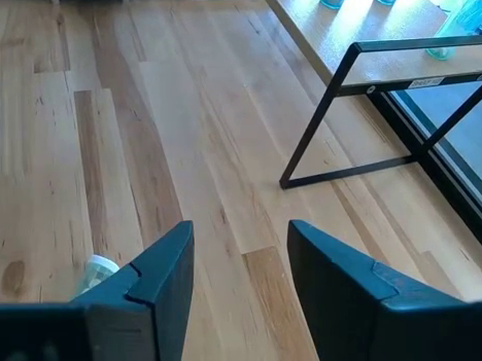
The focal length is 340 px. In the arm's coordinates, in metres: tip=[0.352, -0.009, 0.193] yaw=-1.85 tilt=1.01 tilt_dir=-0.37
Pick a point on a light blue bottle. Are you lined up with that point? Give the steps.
Light blue bottle: pixel (466, 20)
Going straight down, the gripper lands at: (194, 347)
Error right in the image: about 0.203 m
Error up in the image: about 0.218 m
Image right, in the arm's axes = (cos(yaw), sin(yaw)) = (cos(-1.85), sin(-1.85)) = (-0.276, -0.961)
Image up, in the arm's axes = (-sin(yaw), cos(yaw)) = (0.961, -0.276)
Move = error right * image right + error up * image up = 0.203 * (-0.276, -0.961) + 0.218 * (0.961, -0.276) = (0.153, -0.255) m
New position = tip + move = (0.352, -0.009) + (0.153, -0.255) = (0.505, -0.264) m
Distance to move = sqrt(0.153^2 + (-0.255)^2) = 0.297 m
Lined up (within 0.02 m)? 0.297 >= 0.02, so no
